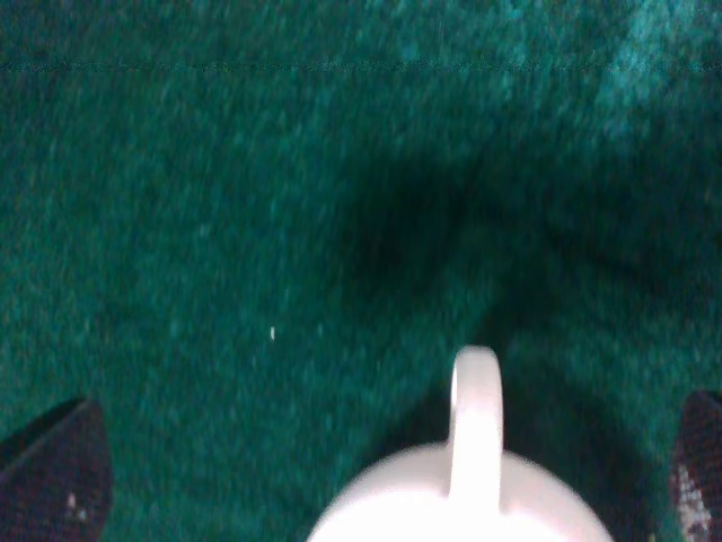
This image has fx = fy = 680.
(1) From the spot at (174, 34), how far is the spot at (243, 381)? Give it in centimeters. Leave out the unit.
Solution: 10.5
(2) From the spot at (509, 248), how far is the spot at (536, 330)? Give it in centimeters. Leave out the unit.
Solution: 2.4
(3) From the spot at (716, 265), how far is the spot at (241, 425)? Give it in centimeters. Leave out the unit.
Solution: 13.9
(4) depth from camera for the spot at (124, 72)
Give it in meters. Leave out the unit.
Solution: 0.209
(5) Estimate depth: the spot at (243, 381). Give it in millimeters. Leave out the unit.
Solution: 203
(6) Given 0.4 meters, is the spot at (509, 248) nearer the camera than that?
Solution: Yes.
